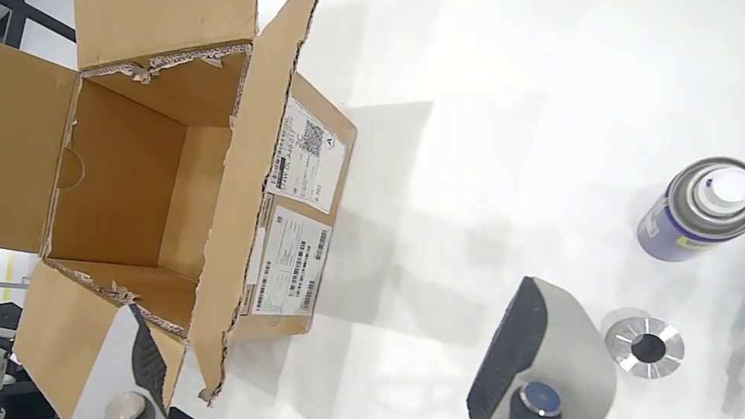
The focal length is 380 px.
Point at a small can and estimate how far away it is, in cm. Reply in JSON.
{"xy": [716, 197], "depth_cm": 16.6}
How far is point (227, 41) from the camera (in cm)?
28.0
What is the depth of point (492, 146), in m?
0.332
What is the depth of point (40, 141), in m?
0.417
